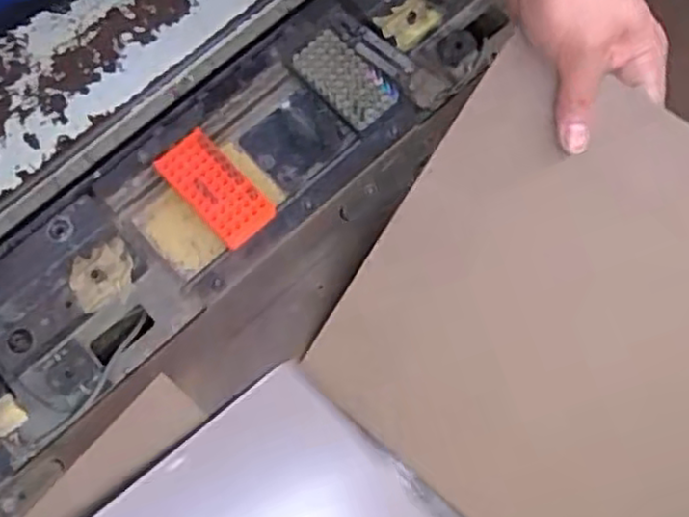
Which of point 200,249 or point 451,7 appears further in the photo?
point 451,7

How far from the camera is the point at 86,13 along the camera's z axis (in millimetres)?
640

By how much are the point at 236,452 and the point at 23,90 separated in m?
0.392

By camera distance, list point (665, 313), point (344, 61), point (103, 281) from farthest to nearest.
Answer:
point (344, 61) → point (103, 281) → point (665, 313)

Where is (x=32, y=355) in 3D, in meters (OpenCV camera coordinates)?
(-0.272, 0.084, 0.597)

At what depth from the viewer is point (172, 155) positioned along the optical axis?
643 millimetres

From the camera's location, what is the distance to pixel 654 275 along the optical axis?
1.764 ft

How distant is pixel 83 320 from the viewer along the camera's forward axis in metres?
0.614

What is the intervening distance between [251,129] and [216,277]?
0.539 ft

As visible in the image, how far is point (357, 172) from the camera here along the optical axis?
664 mm

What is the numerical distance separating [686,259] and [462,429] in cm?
25.0

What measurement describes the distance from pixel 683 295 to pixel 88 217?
1.642 feet

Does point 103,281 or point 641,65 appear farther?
point 103,281

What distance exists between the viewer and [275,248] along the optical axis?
634 millimetres

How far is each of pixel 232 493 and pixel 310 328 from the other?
0.630ft

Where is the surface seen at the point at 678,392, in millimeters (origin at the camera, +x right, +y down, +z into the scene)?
(251, 100, 542)

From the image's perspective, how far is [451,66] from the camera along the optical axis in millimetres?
705

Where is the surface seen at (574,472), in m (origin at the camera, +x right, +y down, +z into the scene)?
(0.192, 0.178, 0.597)

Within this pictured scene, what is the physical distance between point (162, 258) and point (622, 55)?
426 millimetres

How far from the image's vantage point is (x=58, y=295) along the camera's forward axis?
61.2cm

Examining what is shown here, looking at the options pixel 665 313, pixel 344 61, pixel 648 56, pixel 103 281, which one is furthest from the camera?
pixel 344 61

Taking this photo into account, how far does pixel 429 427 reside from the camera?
2.173 ft
